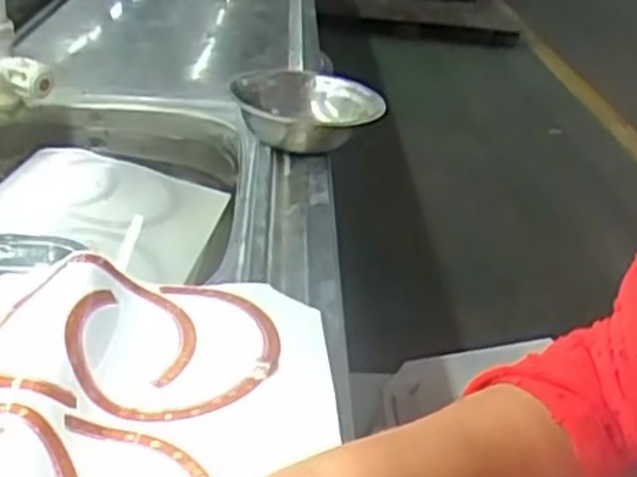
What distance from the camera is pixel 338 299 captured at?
603 mm

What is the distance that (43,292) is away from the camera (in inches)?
21.91

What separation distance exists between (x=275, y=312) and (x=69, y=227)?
0.859 feet

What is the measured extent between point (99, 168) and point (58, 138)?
18.5cm

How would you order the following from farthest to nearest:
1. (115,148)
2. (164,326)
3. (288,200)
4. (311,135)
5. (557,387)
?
(115,148) > (311,135) > (288,200) > (164,326) > (557,387)

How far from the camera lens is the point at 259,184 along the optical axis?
755 millimetres

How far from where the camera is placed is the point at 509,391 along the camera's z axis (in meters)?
0.35

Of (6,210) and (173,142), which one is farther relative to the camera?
(173,142)

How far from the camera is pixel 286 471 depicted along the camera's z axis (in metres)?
0.26

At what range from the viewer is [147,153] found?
100.1 centimetres

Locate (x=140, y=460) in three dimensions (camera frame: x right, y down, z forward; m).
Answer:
(-0.097, 0.121, 0.438)

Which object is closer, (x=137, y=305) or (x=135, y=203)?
(x=137, y=305)

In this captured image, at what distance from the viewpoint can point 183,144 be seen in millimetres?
988

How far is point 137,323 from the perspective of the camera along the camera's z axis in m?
0.56

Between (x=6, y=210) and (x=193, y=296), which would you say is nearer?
(x=193, y=296)

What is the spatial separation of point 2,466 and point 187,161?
620 mm

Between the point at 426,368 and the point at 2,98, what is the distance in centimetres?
69.0

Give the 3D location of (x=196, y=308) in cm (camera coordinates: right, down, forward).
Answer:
(-8.9, 5.1, 58.6)

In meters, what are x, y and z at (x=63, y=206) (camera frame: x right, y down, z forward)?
(-0.248, -0.032, 0.786)

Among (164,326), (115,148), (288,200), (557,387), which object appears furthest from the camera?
(115,148)

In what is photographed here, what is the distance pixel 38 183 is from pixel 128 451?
414mm

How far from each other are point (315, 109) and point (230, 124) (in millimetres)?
121

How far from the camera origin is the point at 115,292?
565 mm
